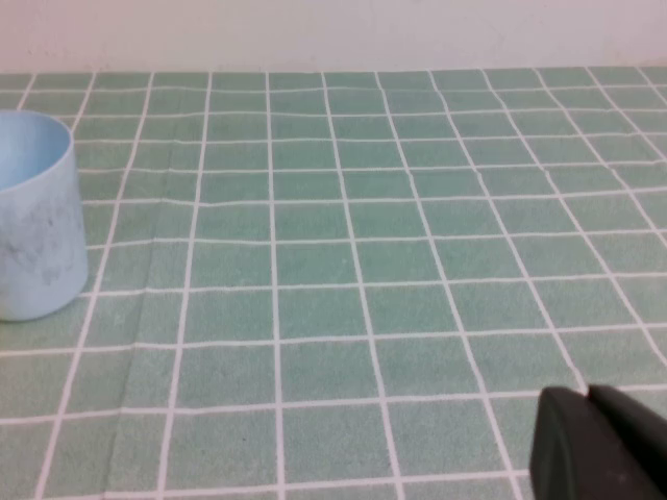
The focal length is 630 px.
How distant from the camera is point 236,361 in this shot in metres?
0.316

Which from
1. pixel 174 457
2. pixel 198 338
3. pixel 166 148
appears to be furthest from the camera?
pixel 166 148

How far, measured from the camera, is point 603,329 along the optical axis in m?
0.350

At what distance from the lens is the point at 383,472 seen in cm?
27.3

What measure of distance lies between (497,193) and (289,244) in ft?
0.527

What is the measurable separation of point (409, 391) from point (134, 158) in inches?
10.66

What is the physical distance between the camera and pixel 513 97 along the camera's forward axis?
1.866ft

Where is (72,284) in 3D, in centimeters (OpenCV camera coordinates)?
(-13.8, 1.5, 34.7)

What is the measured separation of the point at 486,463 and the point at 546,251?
169mm

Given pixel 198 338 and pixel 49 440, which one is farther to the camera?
pixel 198 338

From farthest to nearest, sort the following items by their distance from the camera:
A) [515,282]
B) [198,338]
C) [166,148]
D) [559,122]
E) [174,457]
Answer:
[559,122] → [166,148] → [515,282] → [198,338] → [174,457]

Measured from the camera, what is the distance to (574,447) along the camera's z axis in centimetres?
9.0

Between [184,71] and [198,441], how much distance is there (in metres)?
0.395

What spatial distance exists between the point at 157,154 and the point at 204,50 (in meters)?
0.155

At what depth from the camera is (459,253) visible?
0.395 metres

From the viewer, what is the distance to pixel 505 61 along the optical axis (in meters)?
0.620

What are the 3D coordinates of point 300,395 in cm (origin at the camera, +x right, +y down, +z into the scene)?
(-1.2, 6.6, 30.2)

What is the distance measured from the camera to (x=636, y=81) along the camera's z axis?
1.985ft

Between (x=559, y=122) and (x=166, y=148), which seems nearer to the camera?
(x=166, y=148)

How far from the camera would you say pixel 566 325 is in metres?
0.351

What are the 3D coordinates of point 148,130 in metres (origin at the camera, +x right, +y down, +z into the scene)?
(-0.137, -0.099, 0.491)

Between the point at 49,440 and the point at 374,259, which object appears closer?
the point at 49,440

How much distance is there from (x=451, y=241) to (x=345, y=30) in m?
0.270
